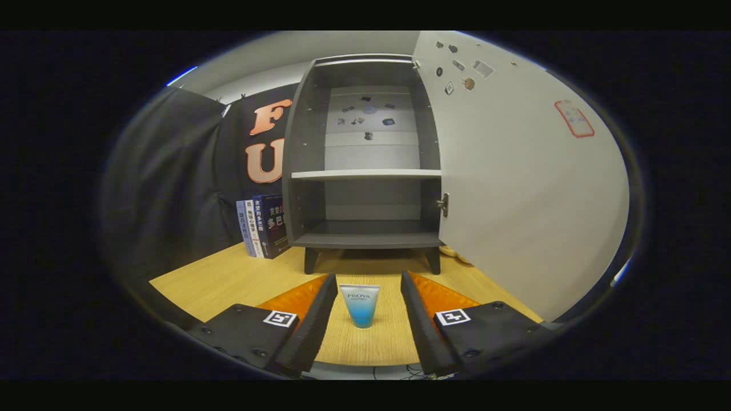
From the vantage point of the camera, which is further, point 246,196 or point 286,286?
point 246,196

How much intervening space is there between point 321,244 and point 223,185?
905 millimetres

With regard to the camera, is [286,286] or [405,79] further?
[405,79]

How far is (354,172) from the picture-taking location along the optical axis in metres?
0.461

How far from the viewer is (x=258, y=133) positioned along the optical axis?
2.793 feet

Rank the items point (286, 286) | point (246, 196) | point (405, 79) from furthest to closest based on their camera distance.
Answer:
1. point (246, 196)
2. point (405, 79)
3. point (286, 286)

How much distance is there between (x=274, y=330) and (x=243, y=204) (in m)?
0.609

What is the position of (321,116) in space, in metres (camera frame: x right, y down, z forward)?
(-0.190, -0.437, 0.627)

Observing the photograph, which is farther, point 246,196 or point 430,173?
point 246,196

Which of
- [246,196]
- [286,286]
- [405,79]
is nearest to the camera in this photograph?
[286,286]

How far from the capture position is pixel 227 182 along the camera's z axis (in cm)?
87.3

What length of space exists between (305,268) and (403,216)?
443mm

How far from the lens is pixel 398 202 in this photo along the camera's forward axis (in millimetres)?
739

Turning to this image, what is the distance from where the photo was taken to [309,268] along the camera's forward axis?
495 mm

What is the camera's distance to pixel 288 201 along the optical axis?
458 millimetres

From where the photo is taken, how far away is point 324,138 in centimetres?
69.7

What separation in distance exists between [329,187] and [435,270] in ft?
1.723

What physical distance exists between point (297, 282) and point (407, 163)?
24.92 inches

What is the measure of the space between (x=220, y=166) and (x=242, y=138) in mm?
238

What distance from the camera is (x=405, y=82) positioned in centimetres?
62.7

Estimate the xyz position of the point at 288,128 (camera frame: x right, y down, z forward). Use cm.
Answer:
(-22.0, -26.1, 42.3)

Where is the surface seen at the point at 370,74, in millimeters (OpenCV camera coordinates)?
(4, -676, 583)

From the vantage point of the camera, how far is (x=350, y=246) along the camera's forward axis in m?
0.465
